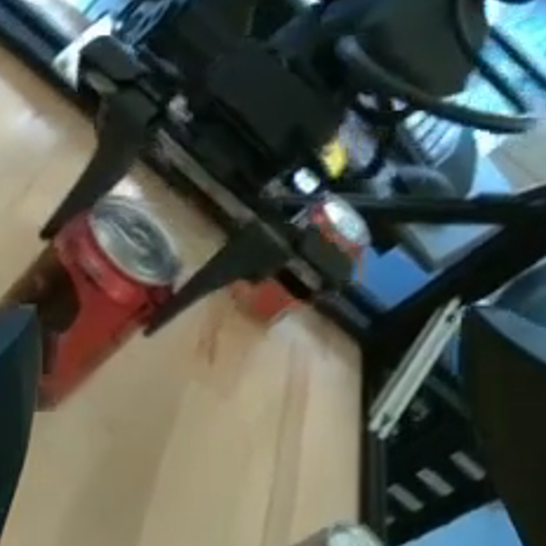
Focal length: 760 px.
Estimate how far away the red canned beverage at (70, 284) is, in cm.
38.3
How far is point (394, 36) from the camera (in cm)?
35.7
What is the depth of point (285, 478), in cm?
59.5
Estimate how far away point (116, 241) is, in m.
0.357
